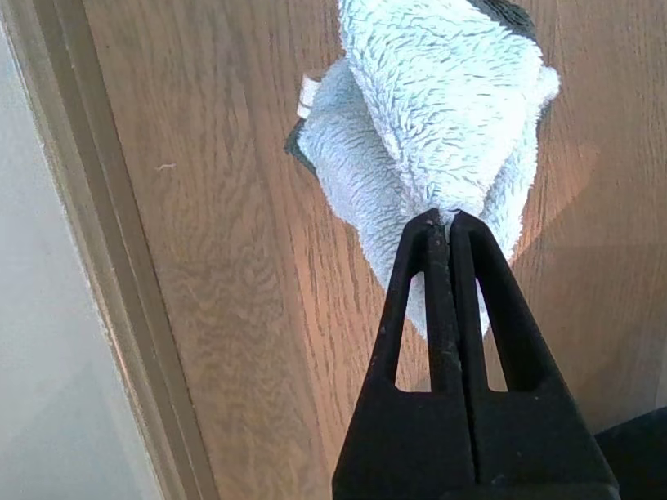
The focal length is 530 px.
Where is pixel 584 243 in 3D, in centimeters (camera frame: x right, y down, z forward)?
(22.7, -0.5, 45.6)

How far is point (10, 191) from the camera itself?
373 millimetres

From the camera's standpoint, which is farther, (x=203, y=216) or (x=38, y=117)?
(x=203, y=216)

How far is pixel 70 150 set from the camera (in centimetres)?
41.9

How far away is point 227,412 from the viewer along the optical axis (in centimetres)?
59.4

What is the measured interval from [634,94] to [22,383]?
504 millimetres

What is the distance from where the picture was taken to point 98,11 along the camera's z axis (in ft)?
1.379

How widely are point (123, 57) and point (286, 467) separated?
453 millimetres

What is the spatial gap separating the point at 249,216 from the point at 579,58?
1.011 ft

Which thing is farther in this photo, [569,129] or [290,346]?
[290,346]

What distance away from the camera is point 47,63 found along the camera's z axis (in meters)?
0.388

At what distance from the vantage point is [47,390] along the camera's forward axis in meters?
0.414

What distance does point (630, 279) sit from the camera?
0.464m

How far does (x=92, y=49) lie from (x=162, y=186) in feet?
0.385

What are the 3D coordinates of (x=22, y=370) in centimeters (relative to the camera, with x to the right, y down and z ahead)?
(-21.0, 8.3, 38.9)

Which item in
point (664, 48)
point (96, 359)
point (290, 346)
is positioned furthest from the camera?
point (290, 346)

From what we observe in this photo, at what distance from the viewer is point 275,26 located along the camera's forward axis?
0.421 meters

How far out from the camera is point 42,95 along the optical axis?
0.388 metres

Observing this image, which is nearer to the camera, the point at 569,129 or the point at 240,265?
the point at 569,129

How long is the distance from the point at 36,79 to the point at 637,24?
43.6cm

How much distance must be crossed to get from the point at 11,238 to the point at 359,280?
273 mm

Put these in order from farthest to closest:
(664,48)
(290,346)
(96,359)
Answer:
(290,346) > (96,359) > (664,48)

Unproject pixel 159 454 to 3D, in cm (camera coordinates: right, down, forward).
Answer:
(-16.9, 20.3, 54.6)
